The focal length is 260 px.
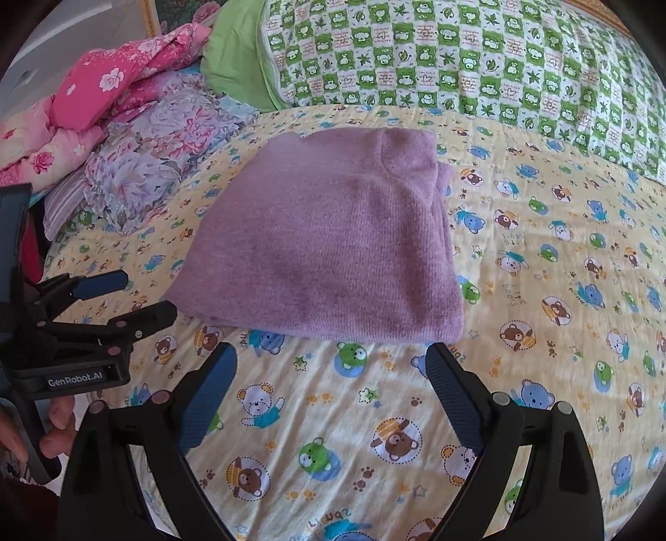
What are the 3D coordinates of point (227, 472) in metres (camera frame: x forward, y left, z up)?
(0.120, 0.067, -0.130)

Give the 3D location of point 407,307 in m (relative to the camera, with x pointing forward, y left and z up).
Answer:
(0.138, -0.044, -0.018)

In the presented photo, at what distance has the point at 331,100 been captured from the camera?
46.3cm

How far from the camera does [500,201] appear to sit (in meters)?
0.246

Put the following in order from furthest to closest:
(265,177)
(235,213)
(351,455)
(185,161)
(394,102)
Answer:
(185,161)
(394,102)
(265,177)
(235,213)
(351,455)

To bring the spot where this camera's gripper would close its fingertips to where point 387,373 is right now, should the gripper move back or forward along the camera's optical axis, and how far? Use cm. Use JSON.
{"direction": "forward", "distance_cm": 3.2}

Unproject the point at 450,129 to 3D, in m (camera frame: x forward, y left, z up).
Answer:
(0.325, -0.192, 0.230)

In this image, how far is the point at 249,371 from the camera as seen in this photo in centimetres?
17.2

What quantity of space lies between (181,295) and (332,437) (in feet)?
0.516

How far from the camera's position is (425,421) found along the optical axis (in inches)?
5.20

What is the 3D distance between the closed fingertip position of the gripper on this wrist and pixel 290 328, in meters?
0.046

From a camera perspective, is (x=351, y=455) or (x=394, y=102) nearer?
(x=351, y=455)

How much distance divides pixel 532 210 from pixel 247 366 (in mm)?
337

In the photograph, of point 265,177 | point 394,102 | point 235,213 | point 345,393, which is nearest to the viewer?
point 345,393

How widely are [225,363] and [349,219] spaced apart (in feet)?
0.396

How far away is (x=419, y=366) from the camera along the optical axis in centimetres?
16.1

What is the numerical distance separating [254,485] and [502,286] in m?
0.244

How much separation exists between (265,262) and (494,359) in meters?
0.178

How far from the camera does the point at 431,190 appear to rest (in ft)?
0.640

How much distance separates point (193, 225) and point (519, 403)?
41.8 centimetres

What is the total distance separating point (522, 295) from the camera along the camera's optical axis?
0.173 metres

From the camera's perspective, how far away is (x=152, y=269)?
0.933ft

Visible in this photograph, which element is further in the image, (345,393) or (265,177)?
(265,177)

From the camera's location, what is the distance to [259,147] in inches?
17.04

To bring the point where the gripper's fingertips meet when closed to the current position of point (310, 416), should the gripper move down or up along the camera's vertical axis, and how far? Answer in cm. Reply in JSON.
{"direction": "down", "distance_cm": 5.5}

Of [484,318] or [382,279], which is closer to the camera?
[382,279]

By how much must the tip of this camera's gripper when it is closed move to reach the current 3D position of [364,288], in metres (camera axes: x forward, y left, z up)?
(0.017, -0.019, 0.028)
